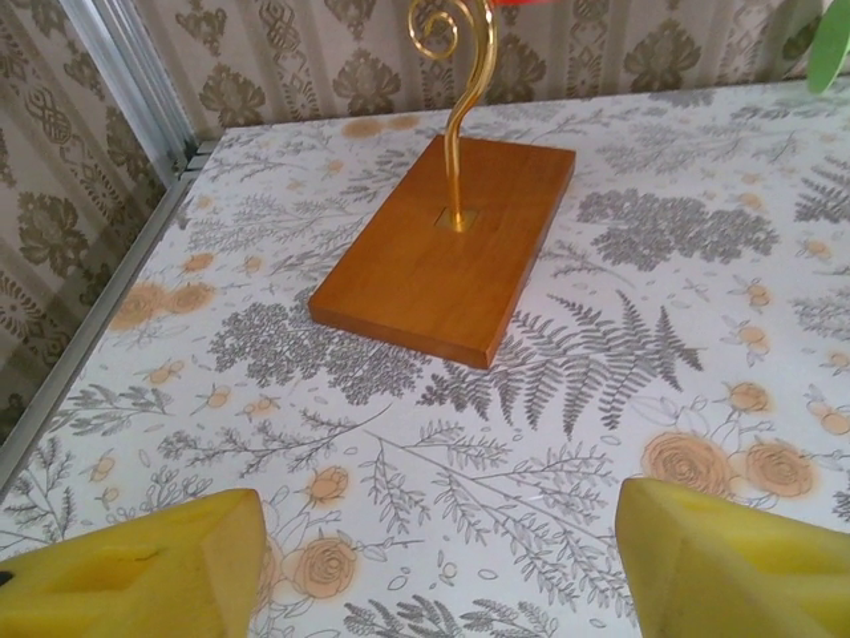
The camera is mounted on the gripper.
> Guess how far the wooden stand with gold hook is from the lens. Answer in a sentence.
The depth is 335 mm.
